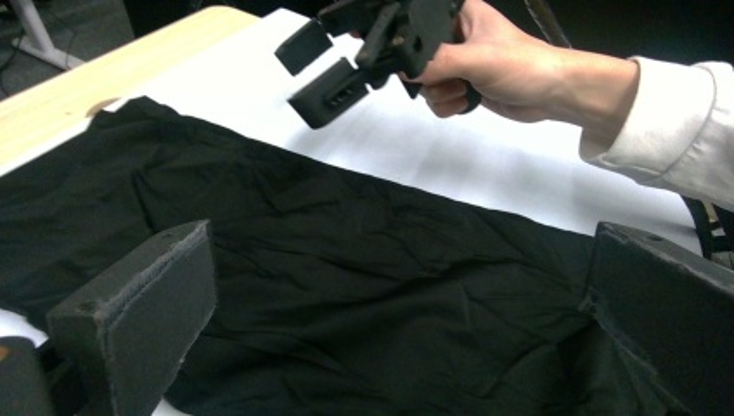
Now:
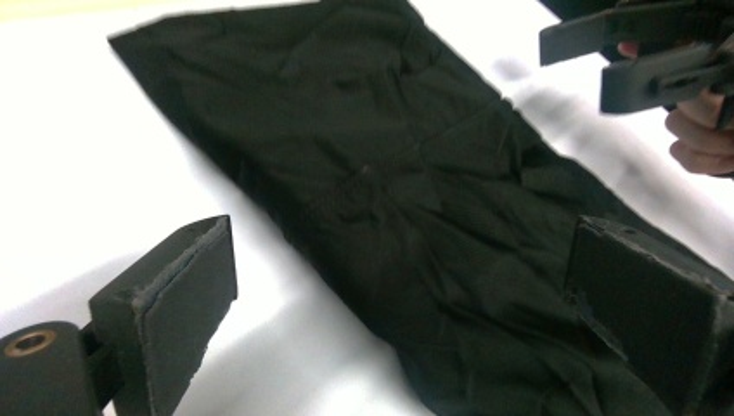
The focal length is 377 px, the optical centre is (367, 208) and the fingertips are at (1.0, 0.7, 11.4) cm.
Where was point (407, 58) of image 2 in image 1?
[165, 148]
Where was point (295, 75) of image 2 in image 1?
[62, 208]
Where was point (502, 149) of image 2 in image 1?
[252, 190]
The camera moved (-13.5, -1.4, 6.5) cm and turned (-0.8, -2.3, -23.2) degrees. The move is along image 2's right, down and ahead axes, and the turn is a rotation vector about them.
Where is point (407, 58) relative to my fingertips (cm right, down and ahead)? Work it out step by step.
Same point in image 1: (165, 148)
Lens distortion: small
With the camera's turn undone = (165, 148) rotated by (0.8, 2.3, 23.2) degrees = (223, 73)
Disparity in x = 223 - 407 = -184 px
Pixels from centre = 223 - 367 = -144 px
Depth = (focal length * move right - pixels from centre * move ahead) / disparity = (377 * (-13.5) - (-144) * 6.5) / (-184) = (-5089.5 - (-936)) / (-184) = -4153.5 / (-184) = 22.6 cm
Right of the camera = (x - centre x) * depth / focal length = (407 - 367) * 22.6 / 377 = 2.4 cm
Down from the camera = (y - centre y) * depth / focal length = (58 - 208) * 22.6 / 377 = -9.0 cm
Offset = (right, down, depth) - fingertips = (2.4, -9.0, 22.6) - (1.0, 0.7, 11.4) = (1.4, -9.7, 11.2) cm
Between the fingers? no
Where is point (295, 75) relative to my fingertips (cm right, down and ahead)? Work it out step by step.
Same point in image 1: (62, 208)
Lens distortion: small
With the camera's turn undone = (62, 208) rotated by (0.8, 2.3, 23.2) degrees = (110, 89)
Disparity in x = 110 - 295 = -185 px
Pixels from centre = 110 - 367 = -257 px
Depth = (focal length * move right - pixels from centre * move ahead) / disparity = (377 * (-13.5) - (-257) * 6.5) / (-185) = (-5089.5 - (-1670.5)) / (-185) = -3419 / (-185) = 18.5 cm
Right of the camera = (x - centre x) * depth / focal length = (295 - 367) * 18.5 / 377 = -3.5 cm
Down from the camera = (y - centre y) * depth / focal length = (75 - 208) * 18.5 / 377 = -6.5 cm
Offset = (right, down, depth) - fingertips = (-3.5, -6.5, 18.5) - (1.0, 0.7, 11.4) = (-4.5, -7.2, 7.1) cm
Between the fingers? no
